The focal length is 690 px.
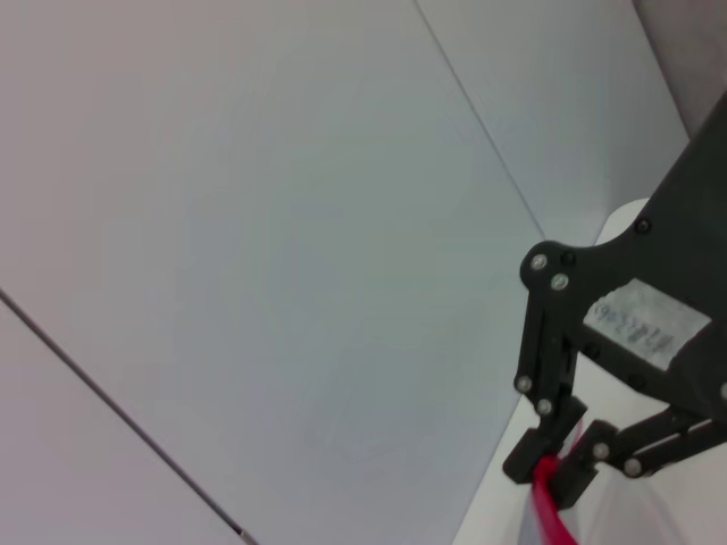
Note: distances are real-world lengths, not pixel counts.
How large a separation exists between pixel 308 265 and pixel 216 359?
91mm

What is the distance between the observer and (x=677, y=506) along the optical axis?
44.5 centimetres

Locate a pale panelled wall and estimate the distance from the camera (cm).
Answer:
(285, 227), 43.7 cm

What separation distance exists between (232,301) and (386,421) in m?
0.15

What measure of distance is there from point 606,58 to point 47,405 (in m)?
0.69

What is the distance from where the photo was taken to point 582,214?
2.312 ft

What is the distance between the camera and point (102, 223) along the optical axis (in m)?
0.35

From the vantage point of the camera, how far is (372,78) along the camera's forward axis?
0.51 meters

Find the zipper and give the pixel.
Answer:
(551,514)

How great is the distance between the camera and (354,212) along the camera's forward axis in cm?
48.2

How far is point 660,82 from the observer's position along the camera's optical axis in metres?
0.88

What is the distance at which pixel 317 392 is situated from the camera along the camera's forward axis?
17.43 inches

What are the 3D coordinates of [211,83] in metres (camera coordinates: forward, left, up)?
(0.409, 0.085, 0.113)

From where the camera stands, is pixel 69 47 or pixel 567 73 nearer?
pixel 69 47

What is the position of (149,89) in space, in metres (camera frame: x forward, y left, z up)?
(0.381, 0.113, 0.102)

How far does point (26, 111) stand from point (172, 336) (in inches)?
5.22

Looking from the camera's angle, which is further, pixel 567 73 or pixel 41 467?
pixel 567 73

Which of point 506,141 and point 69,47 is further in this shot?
point 506,141

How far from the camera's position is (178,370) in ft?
1.24
